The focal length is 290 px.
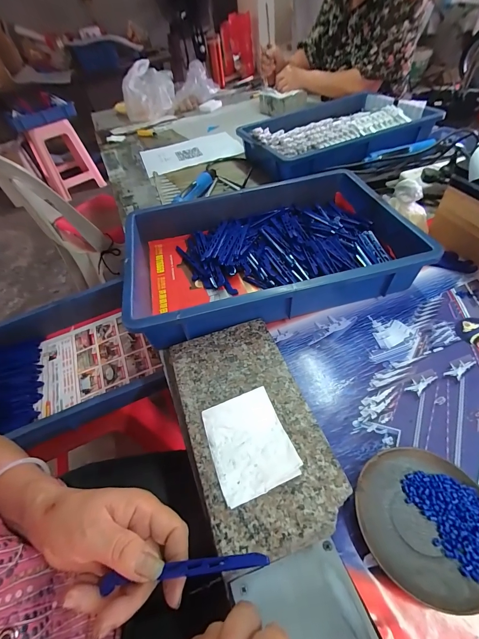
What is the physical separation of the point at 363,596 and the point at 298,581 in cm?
5.2

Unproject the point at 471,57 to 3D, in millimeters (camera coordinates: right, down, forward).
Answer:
(1022, -1152, 1268)

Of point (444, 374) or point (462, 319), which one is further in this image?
point (462, 319)

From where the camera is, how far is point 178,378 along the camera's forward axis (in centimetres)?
35.4

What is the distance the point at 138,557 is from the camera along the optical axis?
202 mm

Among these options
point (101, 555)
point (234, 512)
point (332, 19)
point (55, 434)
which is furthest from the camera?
point (332, 19)

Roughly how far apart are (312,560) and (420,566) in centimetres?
8.7

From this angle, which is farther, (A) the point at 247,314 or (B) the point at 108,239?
(B) the point at 108,239

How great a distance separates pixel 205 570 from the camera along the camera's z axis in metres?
0.195

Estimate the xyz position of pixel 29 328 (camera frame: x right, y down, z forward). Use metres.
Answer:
(-0.479, 0.021, 0.658)

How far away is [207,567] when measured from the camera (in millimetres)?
196

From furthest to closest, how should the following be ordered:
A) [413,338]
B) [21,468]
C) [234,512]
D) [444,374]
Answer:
1. [413,338]
2. [444,374]
3. [21,468]
4. [234,512]

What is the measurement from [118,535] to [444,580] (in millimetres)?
258

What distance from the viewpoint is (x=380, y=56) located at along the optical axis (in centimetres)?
92.7

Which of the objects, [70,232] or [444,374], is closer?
[444,374]

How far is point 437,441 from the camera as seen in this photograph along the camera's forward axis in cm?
30.4

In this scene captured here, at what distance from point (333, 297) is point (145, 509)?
0.330m

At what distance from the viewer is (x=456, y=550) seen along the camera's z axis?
0.241 m

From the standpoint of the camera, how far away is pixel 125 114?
3.994 ft

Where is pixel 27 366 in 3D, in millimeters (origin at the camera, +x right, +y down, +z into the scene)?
(-452, 101, 614)

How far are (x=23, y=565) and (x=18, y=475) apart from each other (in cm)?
7.9

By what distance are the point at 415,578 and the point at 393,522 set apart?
0.038m

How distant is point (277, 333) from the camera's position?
41.4cm
